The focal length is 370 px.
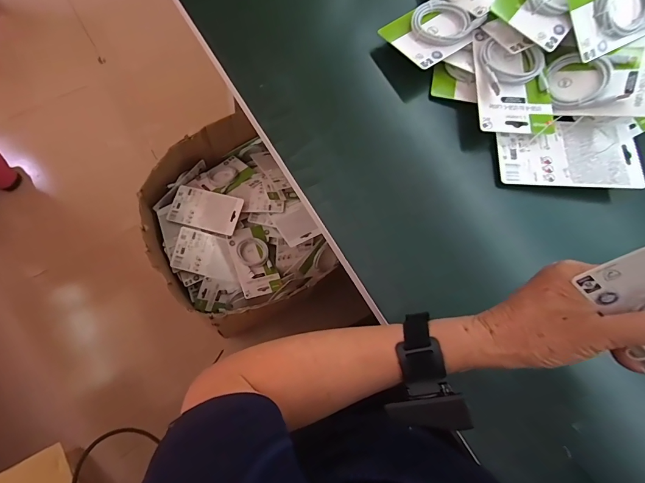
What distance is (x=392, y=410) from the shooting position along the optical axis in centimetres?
34.0

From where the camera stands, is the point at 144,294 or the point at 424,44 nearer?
the point at 424,44

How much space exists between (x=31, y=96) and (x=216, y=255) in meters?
1.297

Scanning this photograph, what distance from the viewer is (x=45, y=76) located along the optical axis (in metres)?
1.441

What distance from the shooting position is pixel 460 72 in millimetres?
533

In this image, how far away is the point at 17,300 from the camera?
3.393 ft

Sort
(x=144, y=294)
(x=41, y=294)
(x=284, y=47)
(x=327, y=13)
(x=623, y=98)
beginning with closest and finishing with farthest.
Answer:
(x=623, y=98) < (x=327, y=13) < (x=284, y=47) < (x=41, y=294) < (x=144, y=294)

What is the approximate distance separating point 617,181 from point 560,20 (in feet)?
0.681

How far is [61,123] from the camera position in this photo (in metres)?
1.529

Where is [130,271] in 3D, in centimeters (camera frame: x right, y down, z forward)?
(-74.9, 11.8, 135.9)

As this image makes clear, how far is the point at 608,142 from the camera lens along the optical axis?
0.508 m

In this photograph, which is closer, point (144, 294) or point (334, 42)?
point (334, 42)

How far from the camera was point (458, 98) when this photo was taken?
537 millimetres

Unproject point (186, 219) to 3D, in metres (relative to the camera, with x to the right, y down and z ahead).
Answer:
(-0.340, -0.055, 0.883)

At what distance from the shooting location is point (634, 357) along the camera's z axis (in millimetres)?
311

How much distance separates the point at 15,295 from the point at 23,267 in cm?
14.3

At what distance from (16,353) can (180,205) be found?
702 mm

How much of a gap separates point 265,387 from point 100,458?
957 mm

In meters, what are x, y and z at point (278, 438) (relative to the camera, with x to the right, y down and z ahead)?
(-0.034, 0.146, 0.272)

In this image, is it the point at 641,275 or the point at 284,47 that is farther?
the point at 284,47

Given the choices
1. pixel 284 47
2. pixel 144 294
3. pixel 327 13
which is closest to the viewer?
pixel 327 13

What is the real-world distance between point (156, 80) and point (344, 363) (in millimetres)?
1634

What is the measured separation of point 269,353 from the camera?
12.95 inches
